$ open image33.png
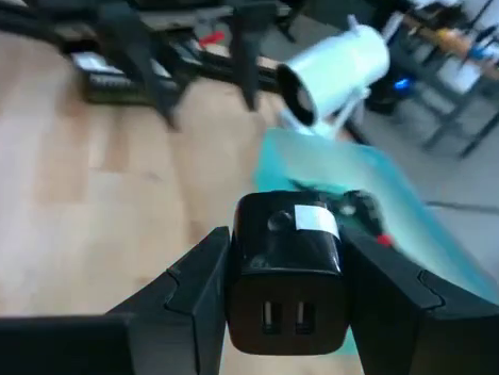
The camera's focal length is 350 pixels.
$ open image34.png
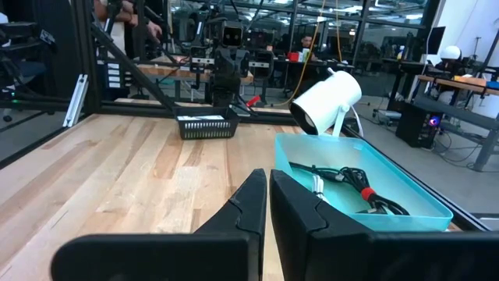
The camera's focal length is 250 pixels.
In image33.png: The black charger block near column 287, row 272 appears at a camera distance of 8.4 centimeters.
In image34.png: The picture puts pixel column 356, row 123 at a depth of 74.8 centimeters.
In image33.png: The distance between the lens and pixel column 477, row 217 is 246.3 centimeters.
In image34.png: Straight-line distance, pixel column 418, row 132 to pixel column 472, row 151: 59.8 centimeters.
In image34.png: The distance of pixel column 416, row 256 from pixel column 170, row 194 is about 39.9 centimeters.
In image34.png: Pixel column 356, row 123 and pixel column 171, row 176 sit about 55.8 centimeters from each other.
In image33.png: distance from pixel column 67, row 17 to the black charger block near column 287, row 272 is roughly 22.5 centimeters
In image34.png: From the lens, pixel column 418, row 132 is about 297.4 centimeters away.
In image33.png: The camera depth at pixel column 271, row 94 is 66.1 centimeters.
